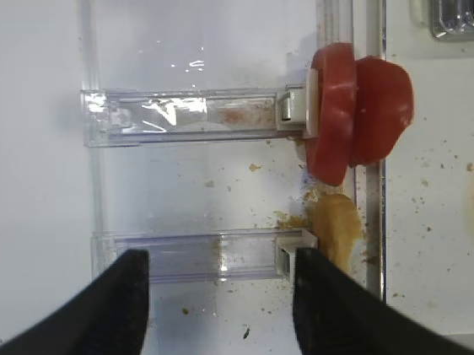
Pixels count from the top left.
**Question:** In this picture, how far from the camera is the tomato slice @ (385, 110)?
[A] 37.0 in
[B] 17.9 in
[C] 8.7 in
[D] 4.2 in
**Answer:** [C]

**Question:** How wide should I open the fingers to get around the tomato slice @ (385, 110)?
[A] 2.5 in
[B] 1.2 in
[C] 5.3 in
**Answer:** [B]

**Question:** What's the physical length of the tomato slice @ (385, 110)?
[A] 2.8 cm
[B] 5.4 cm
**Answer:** [B]

